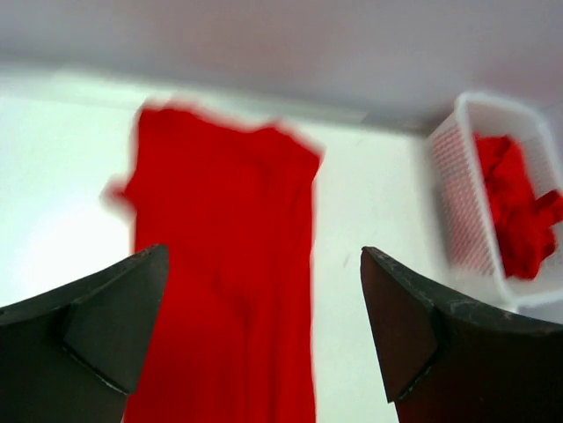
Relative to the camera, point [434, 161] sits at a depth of 0.620 metres.
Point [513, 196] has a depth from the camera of 0.602 metres.
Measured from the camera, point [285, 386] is 0.415 metres away.
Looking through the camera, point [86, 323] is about 0.087 metres away.
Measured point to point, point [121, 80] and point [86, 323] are 0.409 metres apart.
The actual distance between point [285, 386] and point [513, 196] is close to 0.509 metres.
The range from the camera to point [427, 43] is 0.428 metres.
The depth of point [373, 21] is 0.378 metres.
